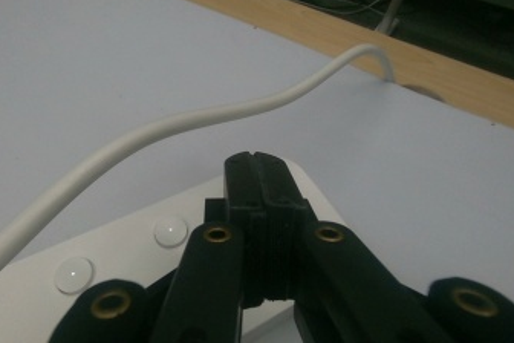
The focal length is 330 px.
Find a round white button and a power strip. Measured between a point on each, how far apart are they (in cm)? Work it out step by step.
Round white button: at (74, 273), depth ≈ 13.4 cm
Power strip: at (130, 250), depth ≈ 14.2 cm
Offset across the image ≈ 2.2 cm
Depth offset = 14.2 − 13.4 = 0.8 cm
Distance = √(offset across the image² + depth offset²) = √(2.2² + 0.8²) = 2.3 cm
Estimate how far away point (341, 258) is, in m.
0.062
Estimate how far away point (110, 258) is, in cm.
14.0
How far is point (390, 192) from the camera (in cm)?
20.4
